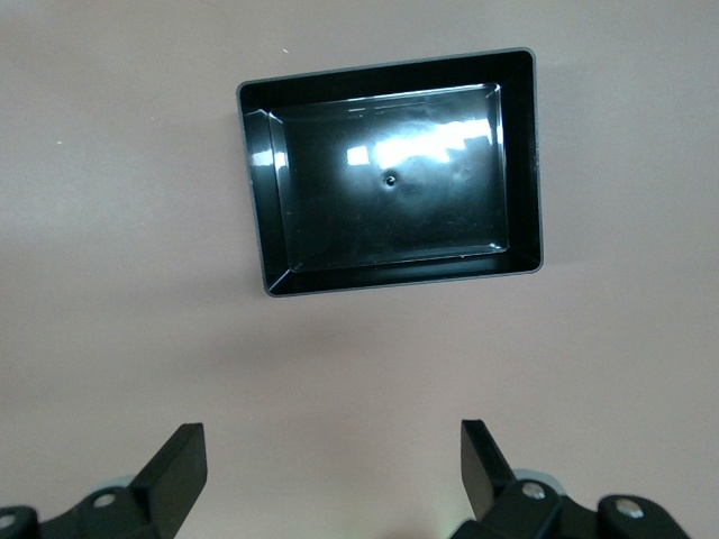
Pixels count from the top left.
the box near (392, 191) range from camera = 58 centimetres.
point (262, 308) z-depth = 62 centimetres.
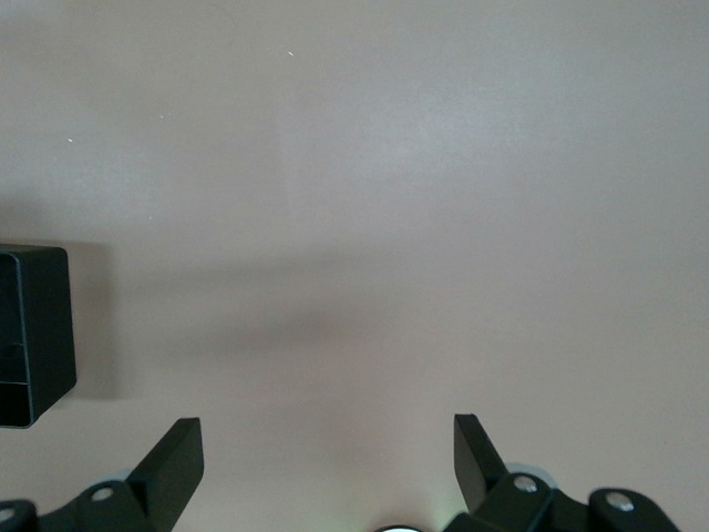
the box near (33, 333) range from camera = 56 centimetres.
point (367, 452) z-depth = 68 centimetres.
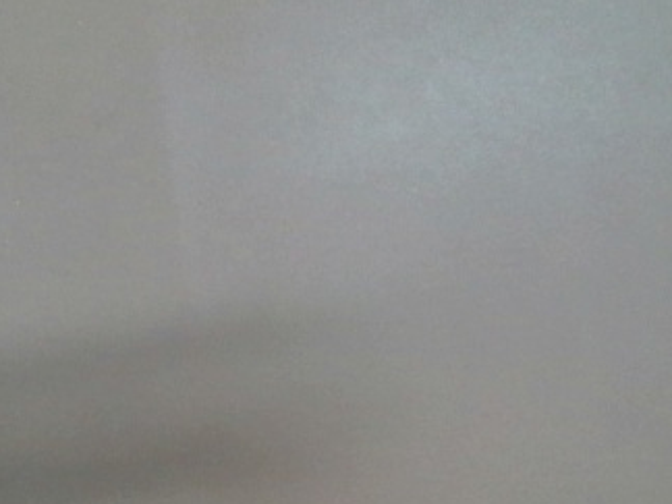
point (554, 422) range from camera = 62 centimetres.
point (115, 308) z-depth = 62 centimetres.
